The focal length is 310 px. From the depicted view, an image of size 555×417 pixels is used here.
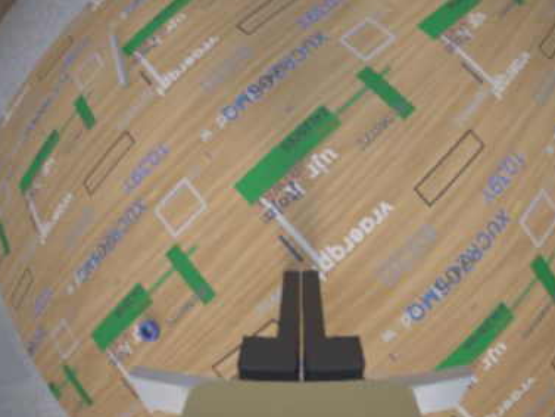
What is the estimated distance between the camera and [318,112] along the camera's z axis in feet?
0.557

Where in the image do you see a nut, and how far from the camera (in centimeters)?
(146, 333), 17.6 centimeters

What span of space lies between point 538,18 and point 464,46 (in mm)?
93

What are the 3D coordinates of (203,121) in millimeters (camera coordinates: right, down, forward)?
(-46, -54, 183)

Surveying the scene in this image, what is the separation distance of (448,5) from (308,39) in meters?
0.108

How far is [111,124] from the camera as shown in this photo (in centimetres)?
19.8

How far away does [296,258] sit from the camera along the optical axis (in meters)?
0.165

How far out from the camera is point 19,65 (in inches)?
46.94

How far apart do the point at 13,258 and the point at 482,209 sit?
1.230 ft

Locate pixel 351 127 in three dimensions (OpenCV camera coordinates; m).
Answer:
(0.041, -0.046, 0.166)

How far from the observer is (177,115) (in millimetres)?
187

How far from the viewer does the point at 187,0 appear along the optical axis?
0.198 m

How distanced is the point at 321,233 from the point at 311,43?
11.9 centimetres

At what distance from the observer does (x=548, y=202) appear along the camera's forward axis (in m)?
0.138

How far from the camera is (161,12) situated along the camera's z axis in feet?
0.661
